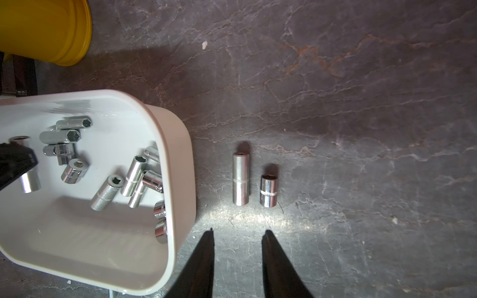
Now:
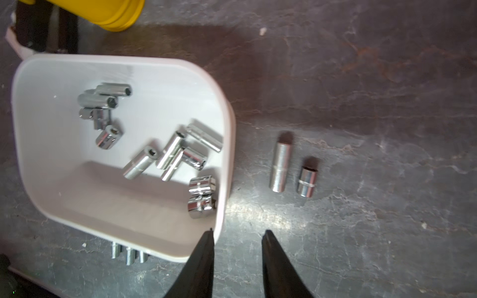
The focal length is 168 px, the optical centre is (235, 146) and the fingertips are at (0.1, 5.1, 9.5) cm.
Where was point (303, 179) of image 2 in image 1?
[264, 189]
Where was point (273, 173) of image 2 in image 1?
[234, 187]
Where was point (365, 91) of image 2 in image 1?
[312, 90]
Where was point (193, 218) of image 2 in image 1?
[162, 243]
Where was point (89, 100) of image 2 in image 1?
[50, 137]
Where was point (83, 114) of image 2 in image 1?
[46, 152]
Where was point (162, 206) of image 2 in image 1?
[134, 233]
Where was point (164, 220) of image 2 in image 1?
[133, 249]
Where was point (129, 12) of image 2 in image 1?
[76, 45]
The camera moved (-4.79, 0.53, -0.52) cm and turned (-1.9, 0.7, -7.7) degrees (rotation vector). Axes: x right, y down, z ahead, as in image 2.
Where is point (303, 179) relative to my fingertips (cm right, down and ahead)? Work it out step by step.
In image 1: (264, 189)
Lens distortion: small
Corrected for the turn = (264, 189) rotated by (1.9, -0.7, 7.7) degrees = (256, 186)
Shift in x = 256 - 303 = -47 px
Pixels from centre = 256 - 235 = 21 px
Depth = (focal length × move right - pixels from centre × move ahead) / shift = (168 × (-4.79) - 21 × (-0.52)) / (-47) = (-804.72 - (-10.92)) / (-47) = -793.8 / (-47) = 16.9 cm
Right of the camera ≈ 6.9 cm
Down from the camera ≈ 3.1 cm
Offset = (right, down, depth) - fingertips = (6.9, 3.1, 16.9) - (0.1, 5.1, 9.5) = (6.8, -2.0, 7.4) cm
Between the fingers? no
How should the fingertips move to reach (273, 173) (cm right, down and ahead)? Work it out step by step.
In image 1: (234, 187)
Lens distortion: small
Corrected for the turn = (234, 187) rotated by (1.9, -0.7, 7.7) degrees = (227, 181)
Shift in x = 227 - 273 = -46 px
Pixels from centre = 227 - 235 = -8 px
Depth = (focal length × move right - pixels from centre × move ahead) / shift = (168 × (-4.79) - (-8) × (-0.52)) / (-46) = (-804.72 - 4.16) / (-46) = -808.88 / (-46) = 17.6 cm
Right of the camera ≈ 4.0 cm
Down from the camera ≈ 2.6 cm
Offset = (right, down, depth) - fingertips = (4.0, 2.6, 17.6) - (0.1, 5.1, 9.5) = (3.9, -2.5, 8.1) cm
Between the fingers? no
